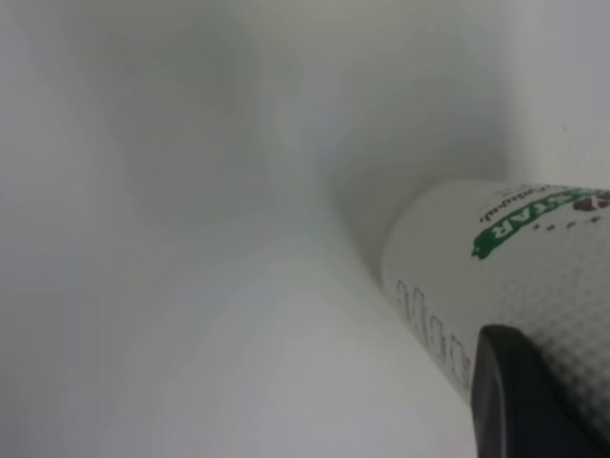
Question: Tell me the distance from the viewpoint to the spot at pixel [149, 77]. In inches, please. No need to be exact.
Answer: 8

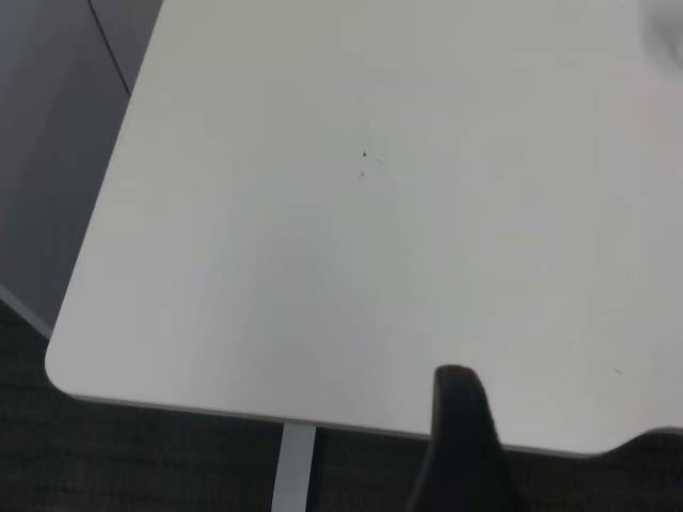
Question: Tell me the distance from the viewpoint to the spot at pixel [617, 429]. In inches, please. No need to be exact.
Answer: 18

